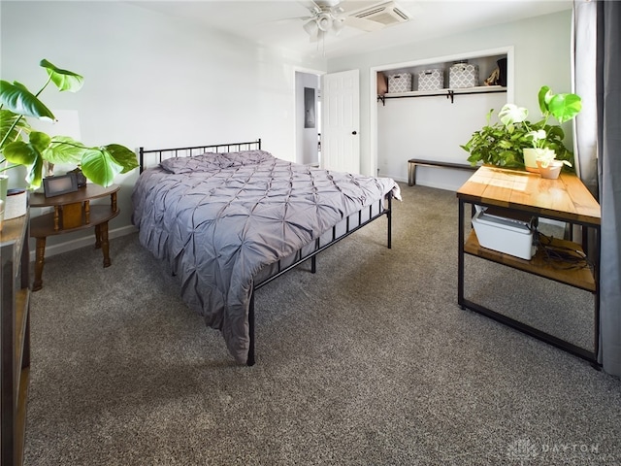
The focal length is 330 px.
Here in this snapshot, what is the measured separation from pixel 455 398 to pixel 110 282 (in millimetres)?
2496

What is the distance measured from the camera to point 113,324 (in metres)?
2.01

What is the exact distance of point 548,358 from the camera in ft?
5.43

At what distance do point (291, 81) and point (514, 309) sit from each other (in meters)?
4.43

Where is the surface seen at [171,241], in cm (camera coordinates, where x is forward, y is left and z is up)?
(218, 93, -6)

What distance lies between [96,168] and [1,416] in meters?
0.62

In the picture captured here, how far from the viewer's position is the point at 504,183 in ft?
6.84

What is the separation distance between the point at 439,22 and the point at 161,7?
3.12 meters

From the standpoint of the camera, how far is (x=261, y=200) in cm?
216

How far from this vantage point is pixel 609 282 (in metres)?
1.40

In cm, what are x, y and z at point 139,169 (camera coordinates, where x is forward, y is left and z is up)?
(360, 189, 70)

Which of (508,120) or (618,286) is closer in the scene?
(618,286)

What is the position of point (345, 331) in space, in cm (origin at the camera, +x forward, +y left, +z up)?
(192, -21, -58)

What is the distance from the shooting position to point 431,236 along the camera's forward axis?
3428 mm

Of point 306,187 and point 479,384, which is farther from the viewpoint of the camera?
point 306,187

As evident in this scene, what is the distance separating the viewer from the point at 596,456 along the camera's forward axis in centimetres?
117

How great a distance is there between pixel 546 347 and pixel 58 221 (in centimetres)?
339

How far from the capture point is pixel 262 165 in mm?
3717

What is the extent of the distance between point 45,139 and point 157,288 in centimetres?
166

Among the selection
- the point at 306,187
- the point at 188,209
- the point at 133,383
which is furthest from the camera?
the point at 306,187

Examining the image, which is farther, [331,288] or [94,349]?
[331,288]

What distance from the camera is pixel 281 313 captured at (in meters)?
2.12

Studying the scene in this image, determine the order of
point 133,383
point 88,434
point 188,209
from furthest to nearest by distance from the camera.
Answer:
point 188,209, point 133,383, point 88,434
